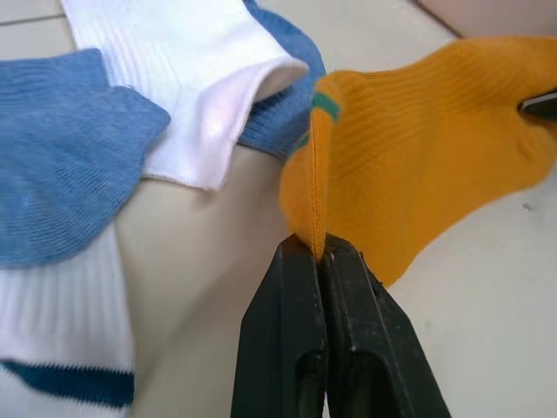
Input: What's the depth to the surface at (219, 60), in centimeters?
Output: 16.6 cm
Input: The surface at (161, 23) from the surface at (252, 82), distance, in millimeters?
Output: 75 mm
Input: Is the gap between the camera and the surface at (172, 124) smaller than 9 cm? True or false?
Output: false
